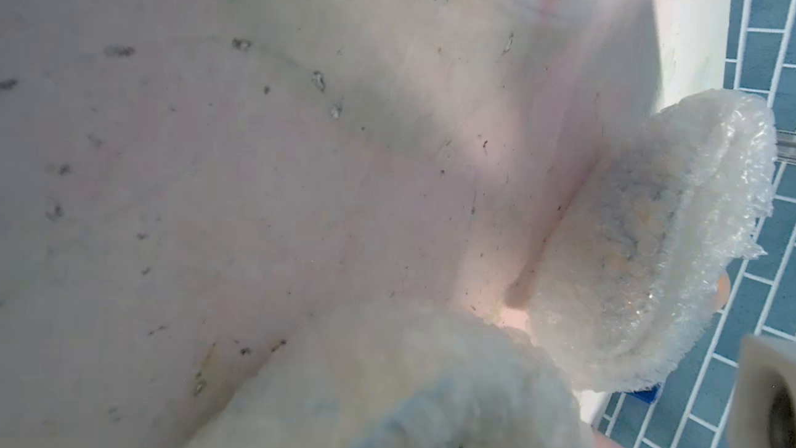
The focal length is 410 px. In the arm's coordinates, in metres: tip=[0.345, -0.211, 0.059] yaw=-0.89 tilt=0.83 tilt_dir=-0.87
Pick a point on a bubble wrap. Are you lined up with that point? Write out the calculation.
Bubble wrap: at (658, 220)
Spot straight below the gripper: (295, 336)
Error right in the picture ≈ 0.169 m
Error up in the picture ≈ -0.012 m (measured in the arm's xy plane; from this camera angle, the point appears above the landing spot)
Picture right, in the arm's axes = (cos(yaw), sin(yaw)) = (cos(-0.89), sin(-0.89)) = (0.629, -0.777)
Picture up, in the arm's axes = (-sin(yaw), cos(yaw)) = (0.777, 0.629)
Move = error right × picture right + error up × picture up = 0.169 × (0.629, -0.777) + (-0.012) × (0.777, 0.629) = (0.097, -0.139) m
New position = tip + move = (0.345, -0.211) + (0.097, -0.139) = (0.442, -0.350) m
Length of the move = √(0.097² + (-0.139)²) = 0.169 m
Lined up (within 0.02 m)? 0.169 ≥ 0.02, so no
